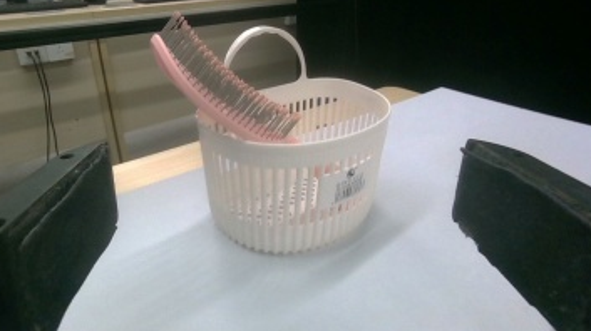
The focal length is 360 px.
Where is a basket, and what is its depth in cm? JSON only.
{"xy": [290, 191], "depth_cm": 24.9}
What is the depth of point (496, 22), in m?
0.982
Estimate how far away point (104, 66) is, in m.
1.378
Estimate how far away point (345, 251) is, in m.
0.284
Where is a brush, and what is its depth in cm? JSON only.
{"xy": [258, 119], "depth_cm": 25.1}
